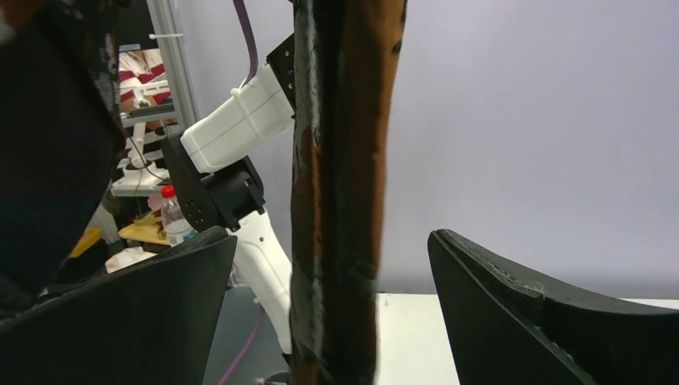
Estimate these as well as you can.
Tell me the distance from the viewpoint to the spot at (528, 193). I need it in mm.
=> 665 millimetres, roughly.
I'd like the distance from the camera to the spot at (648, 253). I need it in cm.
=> 69.6 centimetres.
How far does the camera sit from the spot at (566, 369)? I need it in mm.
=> The camera is 63 millimetres from the spot at (566, 369).
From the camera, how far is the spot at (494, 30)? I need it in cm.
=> The camera is 54.4 centimetres from the spot at (494, 30).
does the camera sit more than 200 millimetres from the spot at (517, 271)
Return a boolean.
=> False
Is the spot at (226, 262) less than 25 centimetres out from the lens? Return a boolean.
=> True
